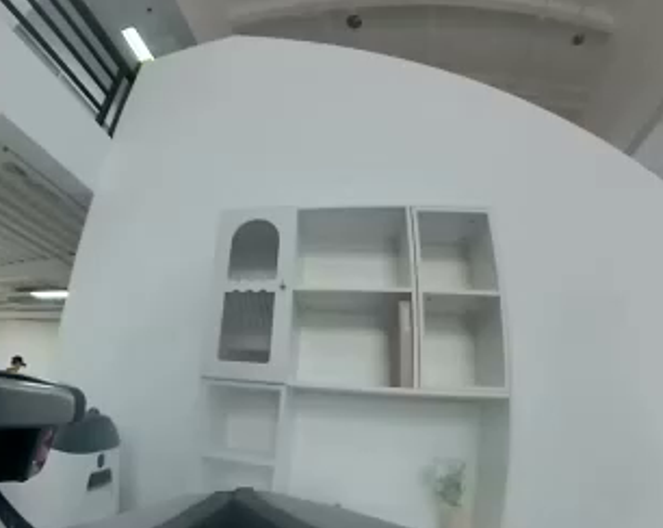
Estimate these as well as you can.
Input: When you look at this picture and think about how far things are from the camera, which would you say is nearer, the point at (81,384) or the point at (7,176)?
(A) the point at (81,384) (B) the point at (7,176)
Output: (A)
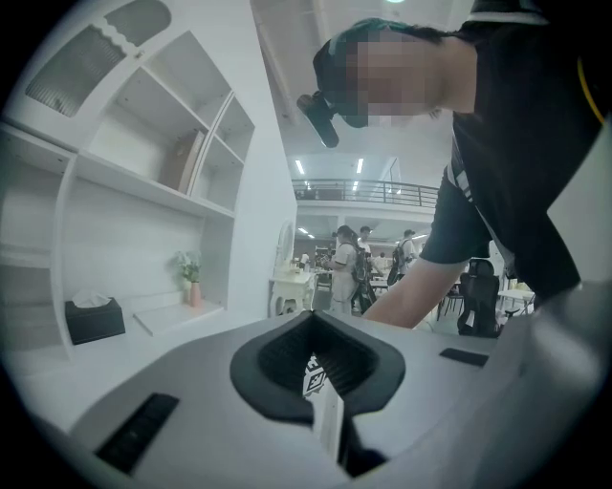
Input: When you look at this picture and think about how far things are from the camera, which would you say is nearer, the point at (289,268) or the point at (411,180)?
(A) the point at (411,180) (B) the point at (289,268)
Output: (B)
